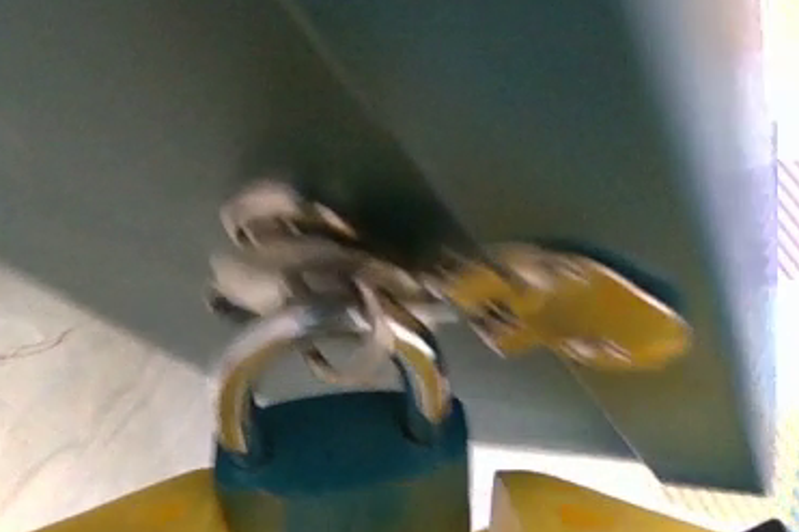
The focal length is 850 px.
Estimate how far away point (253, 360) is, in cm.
7.5
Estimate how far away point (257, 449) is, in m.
0.08
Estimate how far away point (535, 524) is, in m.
0.08
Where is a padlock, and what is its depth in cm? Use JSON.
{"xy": [341, 490], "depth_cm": 7.9}
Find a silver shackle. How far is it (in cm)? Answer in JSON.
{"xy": [302, 324], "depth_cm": 7.3}
